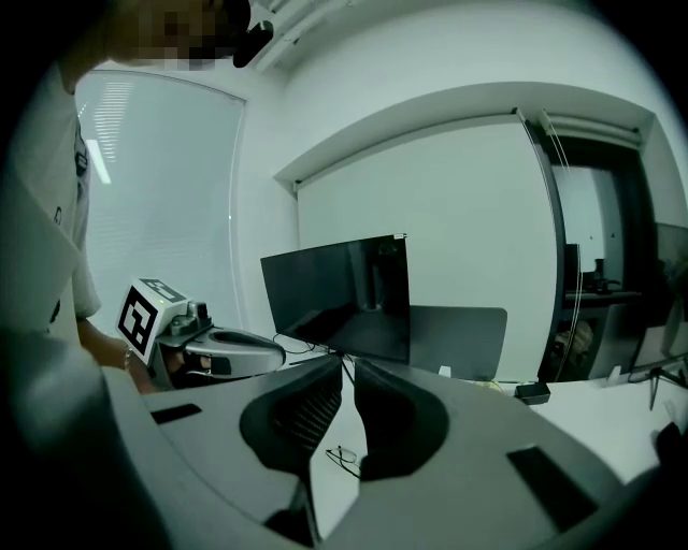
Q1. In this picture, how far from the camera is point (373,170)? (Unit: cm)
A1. 73.1 cm.

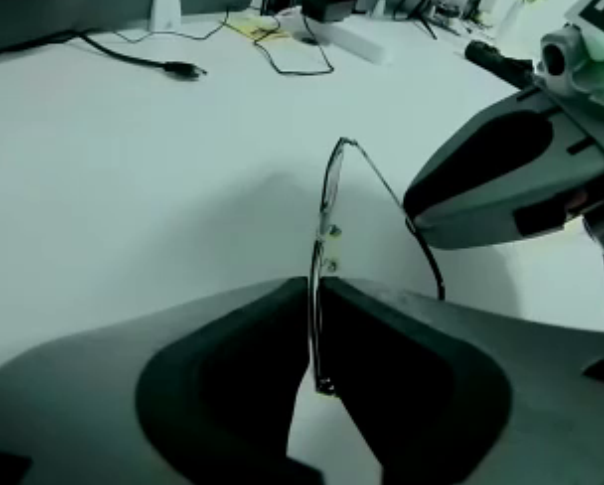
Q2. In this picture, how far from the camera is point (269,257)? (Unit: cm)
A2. 18.7 cm.

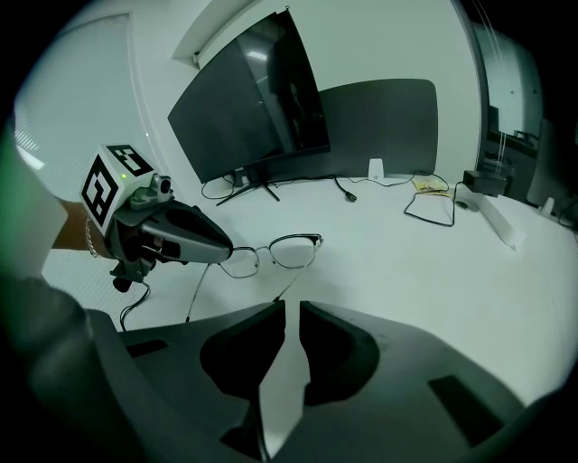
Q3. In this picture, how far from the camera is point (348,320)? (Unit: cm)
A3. 6.6 cm.

